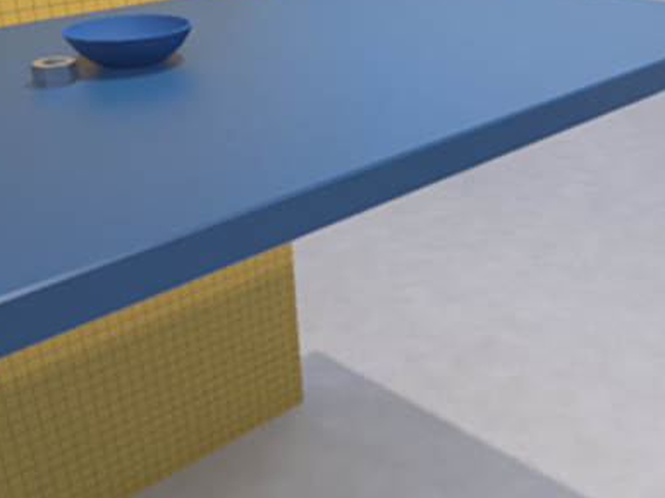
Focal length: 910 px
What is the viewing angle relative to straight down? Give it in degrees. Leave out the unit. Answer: 65
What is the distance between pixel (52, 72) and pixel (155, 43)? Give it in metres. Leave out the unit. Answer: 0.09
